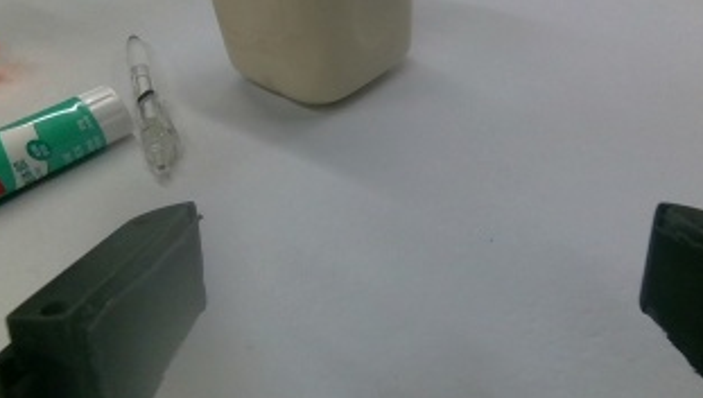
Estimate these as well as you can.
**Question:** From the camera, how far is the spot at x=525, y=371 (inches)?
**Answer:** Roughly 5.4 in from the viewpoint.

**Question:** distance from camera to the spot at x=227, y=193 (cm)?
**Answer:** About 20.4 cm from the camera.

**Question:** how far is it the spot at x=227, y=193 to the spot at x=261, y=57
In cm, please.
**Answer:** Approximately 7.4 cm.

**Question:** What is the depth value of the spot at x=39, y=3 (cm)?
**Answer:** 38.4 cm from the camera.

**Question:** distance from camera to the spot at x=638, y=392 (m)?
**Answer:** It's roughly 0.129 m from the lens.

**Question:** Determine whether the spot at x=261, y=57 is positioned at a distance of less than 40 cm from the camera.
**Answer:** Yes.

